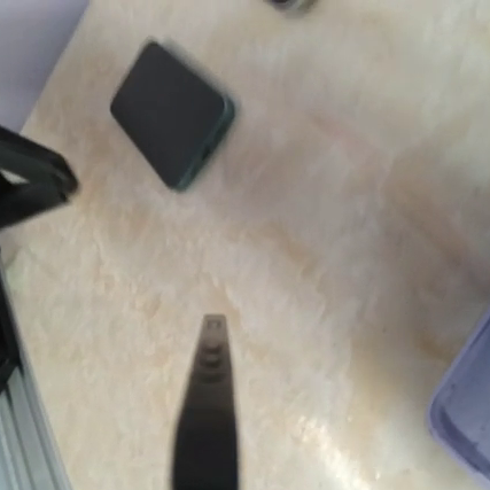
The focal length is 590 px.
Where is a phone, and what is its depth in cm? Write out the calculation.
Position in the image: (172, 114)
Edge pixels: (140, 151), (199, 73)
Size in the image = √((199 - 140)² + (151 - 73)²) = 98 px
True size ≈ 7.2 cm
Distance = focal length · true size / size in the image = 590 · 7.2 / 98 = 43.3 cm
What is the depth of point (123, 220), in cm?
43.6
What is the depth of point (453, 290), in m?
0.230
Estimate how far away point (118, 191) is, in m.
0.453
